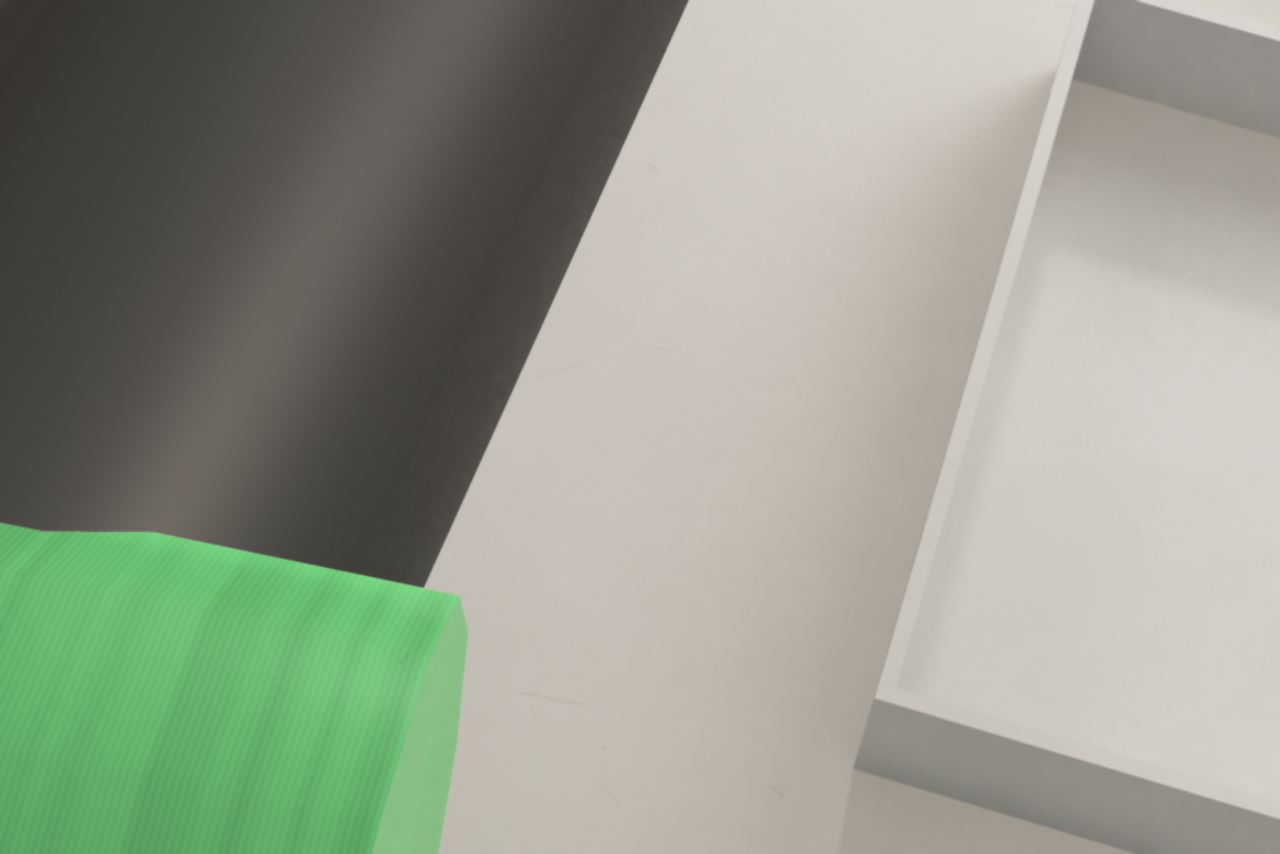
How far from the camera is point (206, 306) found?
1.134 feet

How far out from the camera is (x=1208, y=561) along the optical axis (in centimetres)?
90.8

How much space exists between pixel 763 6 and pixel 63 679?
2.265 ft

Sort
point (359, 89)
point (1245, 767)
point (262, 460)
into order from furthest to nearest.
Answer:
point (1245, 767) > point (359, 89) > point (262, 460)

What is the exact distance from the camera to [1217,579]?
2.972 feet

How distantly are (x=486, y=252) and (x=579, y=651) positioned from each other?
52.1 centimetres

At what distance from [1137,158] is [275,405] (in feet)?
2.093

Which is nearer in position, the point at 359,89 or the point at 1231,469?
the point at 359,89

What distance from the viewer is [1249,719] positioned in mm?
890

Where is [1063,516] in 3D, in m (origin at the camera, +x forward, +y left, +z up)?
(0.911, -0.106, -0.022)

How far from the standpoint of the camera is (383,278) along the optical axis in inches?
14.18

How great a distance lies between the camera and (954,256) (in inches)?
37.20

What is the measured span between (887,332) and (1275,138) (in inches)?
4.71

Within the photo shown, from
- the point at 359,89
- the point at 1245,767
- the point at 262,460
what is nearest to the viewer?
the point at 262,460

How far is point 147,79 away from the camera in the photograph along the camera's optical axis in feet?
1.188

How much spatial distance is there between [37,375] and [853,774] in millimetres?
563

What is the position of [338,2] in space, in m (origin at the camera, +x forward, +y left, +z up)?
(0.373, 0.031, 0.043)

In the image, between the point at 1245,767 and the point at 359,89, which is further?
the point at 1245,767

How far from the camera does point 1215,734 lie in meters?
0.888

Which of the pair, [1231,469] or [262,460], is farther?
[1231,469]

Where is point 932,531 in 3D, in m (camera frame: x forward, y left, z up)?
(0.859, -0.069, -0.025)

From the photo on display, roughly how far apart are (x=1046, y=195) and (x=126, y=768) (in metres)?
0.678

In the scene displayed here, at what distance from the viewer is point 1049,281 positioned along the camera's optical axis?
3.083ft
